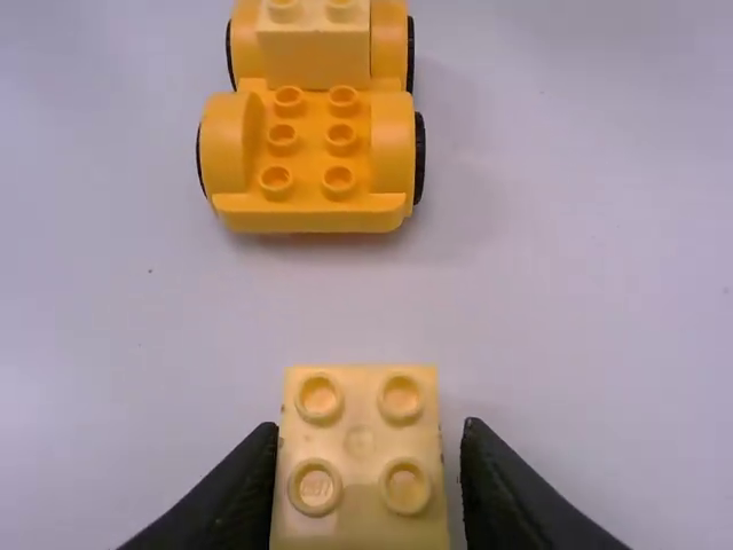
Operator: I want to know how far the point at (310, 109) is from the camera.
Robot: about 131 mm
Operator: I want to know how far the point at (165, 501) is from the camera.
Robot: about 100 mm
Operator: I want to know how far the point at (85, 449) is from the camera.
Robot: about 106 mm
Operator: I want to know how far the point at (560, 444) is from the camera.
Robot: about 105 mm
Operator: I want to know how far the point at (71, 128) is from the camera.
Robot: about 162 mm
Operator: I want to know how far the point at (125, 454) is from the camera.
Robot: about 105 mm
